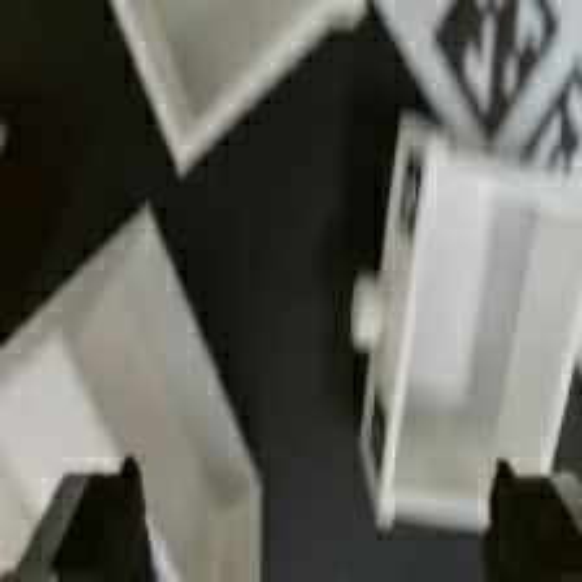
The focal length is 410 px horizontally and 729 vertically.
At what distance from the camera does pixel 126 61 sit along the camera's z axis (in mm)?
199

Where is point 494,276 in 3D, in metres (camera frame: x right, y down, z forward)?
(0.111, -0.003, 0.229)

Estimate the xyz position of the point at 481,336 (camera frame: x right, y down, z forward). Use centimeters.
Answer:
(10.7, 1.6, 23.6)

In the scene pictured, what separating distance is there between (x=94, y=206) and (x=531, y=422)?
234 mm

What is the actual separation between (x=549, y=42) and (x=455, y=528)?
0.167m

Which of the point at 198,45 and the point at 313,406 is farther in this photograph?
the point at 313,406

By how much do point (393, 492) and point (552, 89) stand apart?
143 millimetres

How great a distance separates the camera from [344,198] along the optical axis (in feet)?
0.715

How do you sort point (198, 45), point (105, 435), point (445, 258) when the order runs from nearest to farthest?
point (105, 435) < point (198, 45) < point (445, 258)

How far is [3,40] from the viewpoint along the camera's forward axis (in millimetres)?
193

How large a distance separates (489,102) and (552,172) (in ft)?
0.142

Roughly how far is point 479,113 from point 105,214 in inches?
7.69

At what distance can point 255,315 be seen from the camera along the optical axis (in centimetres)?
22.7

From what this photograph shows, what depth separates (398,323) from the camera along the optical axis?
19.6 cm

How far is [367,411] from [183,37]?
0.485 ft

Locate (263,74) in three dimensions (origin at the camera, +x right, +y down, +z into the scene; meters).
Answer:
(-0.012, -0.047, 0.160)

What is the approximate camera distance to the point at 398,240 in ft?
0.666

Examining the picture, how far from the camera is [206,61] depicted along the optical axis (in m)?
0.199

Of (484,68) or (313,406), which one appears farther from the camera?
(313,406)

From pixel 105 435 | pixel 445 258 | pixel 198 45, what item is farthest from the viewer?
pixel 445 258

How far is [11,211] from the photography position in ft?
0.684

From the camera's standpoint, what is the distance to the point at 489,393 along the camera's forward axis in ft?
0.794

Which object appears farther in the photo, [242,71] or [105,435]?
[242,71]
